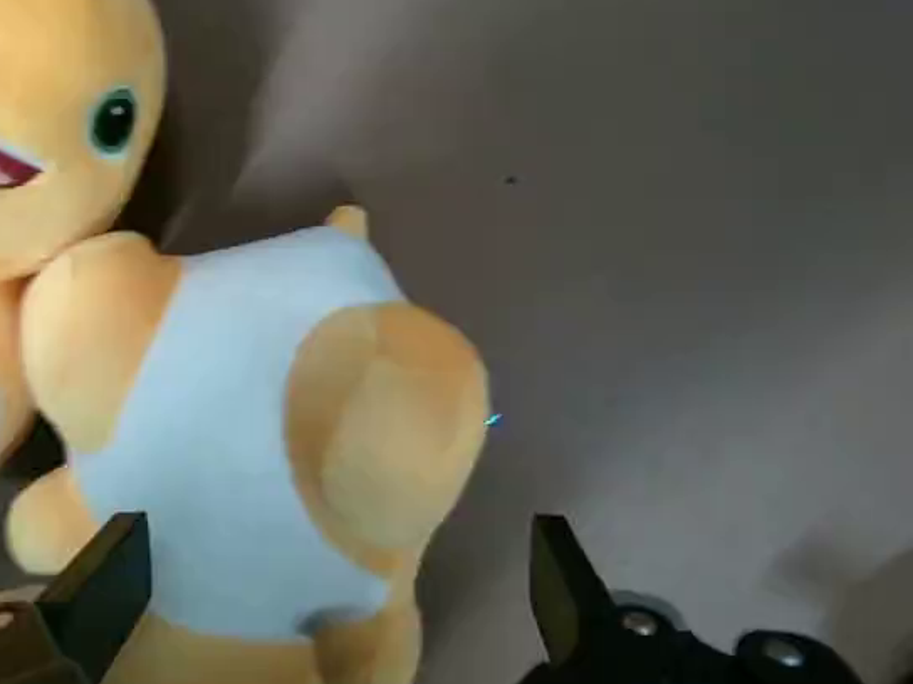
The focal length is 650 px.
Prompt: What planar nudge makes the fingers point straight at the white-shirted doll at column 260, row 443 (mm)? Leave out the unit. Use signs: + is right and up.
Response: -26, 10

Prompt: How far does the arm still need to advance before the fingertips are even with the white-shirted doll at column 260, row 443 (mm)? Leave out the unit.
Response: 32

